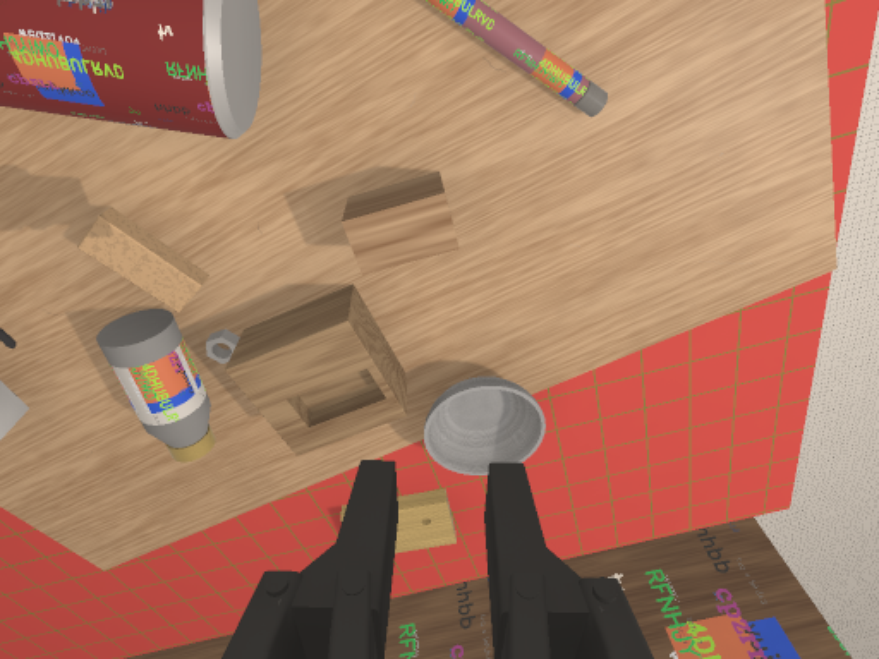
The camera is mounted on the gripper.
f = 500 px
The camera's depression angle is 57°.
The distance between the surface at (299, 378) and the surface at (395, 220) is 11.5 cm.
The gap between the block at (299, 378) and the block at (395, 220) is 2.8 cm.
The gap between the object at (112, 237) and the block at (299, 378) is 3.8 cm.
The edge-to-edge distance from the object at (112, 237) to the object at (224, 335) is 2.7 cm.
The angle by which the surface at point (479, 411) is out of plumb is 90°.
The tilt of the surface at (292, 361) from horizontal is 0°.
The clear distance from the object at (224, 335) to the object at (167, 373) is 0.9 cm.
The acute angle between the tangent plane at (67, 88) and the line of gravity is 57°.
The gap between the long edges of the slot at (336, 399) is 2.7 cm.
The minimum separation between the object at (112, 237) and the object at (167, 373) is 0.5 cm.
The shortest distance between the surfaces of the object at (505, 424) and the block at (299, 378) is 2.0 cm.
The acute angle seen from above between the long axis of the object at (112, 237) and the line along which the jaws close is 45°.
